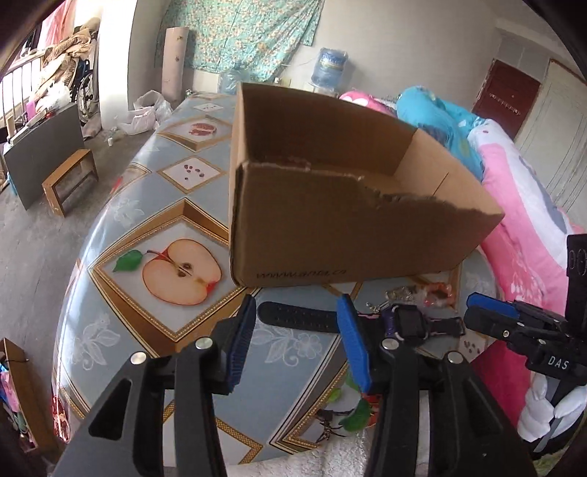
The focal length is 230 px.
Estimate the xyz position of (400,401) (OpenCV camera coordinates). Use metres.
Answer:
(0.030, 0.044, 0.048)

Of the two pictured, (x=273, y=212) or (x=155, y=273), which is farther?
(x=155, y=273)

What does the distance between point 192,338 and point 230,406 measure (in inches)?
2.27

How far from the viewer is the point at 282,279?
0.184 m

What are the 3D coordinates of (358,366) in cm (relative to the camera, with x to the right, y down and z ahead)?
(2.4, 4.4, 7.3)

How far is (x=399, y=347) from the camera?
7.1 cm

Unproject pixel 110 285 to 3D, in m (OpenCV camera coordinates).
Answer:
(-0.159, 0.033, 0.146)

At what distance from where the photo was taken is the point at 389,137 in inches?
12.91

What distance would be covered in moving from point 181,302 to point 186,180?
0.162 m

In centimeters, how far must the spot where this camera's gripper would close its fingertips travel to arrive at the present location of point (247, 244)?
4.7

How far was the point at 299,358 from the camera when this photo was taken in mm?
160

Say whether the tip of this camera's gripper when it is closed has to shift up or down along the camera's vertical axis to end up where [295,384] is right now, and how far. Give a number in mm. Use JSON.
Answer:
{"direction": "down", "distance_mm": 67}

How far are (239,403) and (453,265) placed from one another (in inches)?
12.07

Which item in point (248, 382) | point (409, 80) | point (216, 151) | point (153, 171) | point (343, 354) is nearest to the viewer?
point (248, 382)

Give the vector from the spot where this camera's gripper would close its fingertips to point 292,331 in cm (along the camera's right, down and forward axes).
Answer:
(-0.1, 3.3, 4.2)

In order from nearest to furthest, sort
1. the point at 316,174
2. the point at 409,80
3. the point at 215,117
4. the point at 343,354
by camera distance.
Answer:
the point at 316,174, the point at 343,354, the point at 215,117, the point at 409,80

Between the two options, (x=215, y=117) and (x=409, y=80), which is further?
(x=409, y=80)

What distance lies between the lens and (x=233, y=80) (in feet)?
4.821

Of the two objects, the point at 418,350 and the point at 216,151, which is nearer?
the point at 418,350

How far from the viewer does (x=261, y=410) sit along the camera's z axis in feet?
0.419

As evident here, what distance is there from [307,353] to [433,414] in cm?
12.3

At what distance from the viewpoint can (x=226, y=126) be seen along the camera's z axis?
0.365 m

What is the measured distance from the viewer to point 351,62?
1525 millimetres

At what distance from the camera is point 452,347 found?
0.192m

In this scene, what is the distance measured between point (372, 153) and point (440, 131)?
1.069 ft

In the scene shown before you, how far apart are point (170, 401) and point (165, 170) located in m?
0.267

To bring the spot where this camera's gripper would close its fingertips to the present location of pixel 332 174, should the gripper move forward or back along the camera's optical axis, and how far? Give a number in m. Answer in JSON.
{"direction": "back", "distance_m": 0.024}
